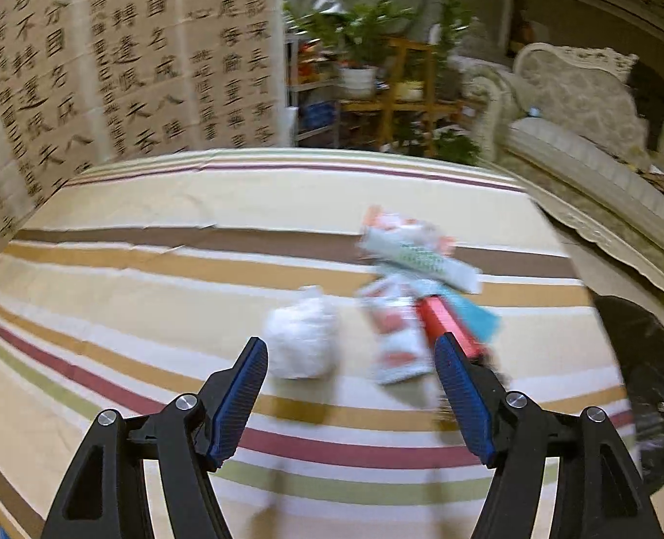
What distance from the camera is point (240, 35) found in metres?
0.68

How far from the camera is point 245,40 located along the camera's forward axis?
27.42 inches

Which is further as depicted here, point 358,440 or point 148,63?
point 148,63

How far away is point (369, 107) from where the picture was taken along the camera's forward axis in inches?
41.10

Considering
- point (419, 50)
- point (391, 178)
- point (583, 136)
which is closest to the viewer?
point (391, 178)

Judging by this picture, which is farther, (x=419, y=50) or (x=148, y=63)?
(x=419, y=50)

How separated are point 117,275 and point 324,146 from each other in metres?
1.40

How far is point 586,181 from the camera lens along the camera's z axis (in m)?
0.97

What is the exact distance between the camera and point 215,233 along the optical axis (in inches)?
9.72

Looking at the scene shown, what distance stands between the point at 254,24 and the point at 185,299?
0.93m

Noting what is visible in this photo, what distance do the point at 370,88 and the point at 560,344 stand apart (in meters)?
1.16

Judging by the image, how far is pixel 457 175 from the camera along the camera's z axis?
1.083 ft

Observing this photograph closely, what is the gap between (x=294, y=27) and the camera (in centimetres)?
77.6

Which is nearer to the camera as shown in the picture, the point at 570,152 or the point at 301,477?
the point at 301,477

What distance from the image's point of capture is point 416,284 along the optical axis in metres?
0.19

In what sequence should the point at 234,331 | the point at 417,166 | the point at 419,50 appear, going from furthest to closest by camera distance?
the point at 419,50 > the point at 417,166 > the point at 234,331

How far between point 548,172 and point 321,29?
4.102 ft

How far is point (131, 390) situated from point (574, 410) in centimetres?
27.8

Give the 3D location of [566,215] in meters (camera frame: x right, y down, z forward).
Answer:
(1.197, -0.279, 1.164)

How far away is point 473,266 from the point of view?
8.56 inches

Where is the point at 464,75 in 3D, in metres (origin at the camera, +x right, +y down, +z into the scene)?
(0.699, -1.052, 1.243)

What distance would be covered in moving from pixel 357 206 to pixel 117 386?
247mm

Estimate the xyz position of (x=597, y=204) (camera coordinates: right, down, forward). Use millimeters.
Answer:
(1289, -321, 997)
